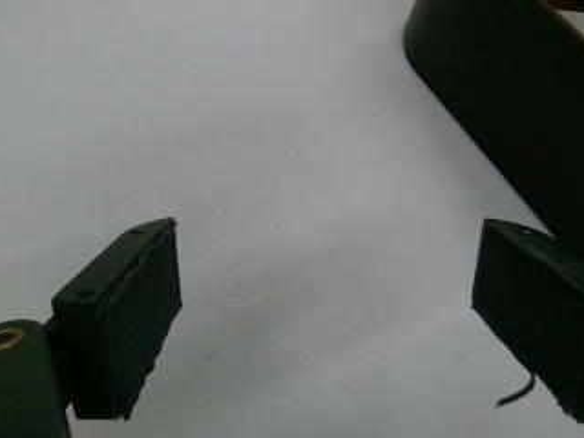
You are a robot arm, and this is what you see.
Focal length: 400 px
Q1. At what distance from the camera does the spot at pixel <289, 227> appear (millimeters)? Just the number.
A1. 157

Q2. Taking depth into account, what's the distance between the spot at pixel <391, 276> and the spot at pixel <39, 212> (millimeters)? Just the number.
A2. 136

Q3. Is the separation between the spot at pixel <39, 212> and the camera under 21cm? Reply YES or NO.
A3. YES.

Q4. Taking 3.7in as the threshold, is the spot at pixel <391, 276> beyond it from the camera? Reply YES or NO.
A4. YES.

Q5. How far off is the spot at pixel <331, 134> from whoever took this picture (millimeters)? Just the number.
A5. 179

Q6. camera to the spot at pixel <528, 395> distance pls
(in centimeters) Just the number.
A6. 13.8

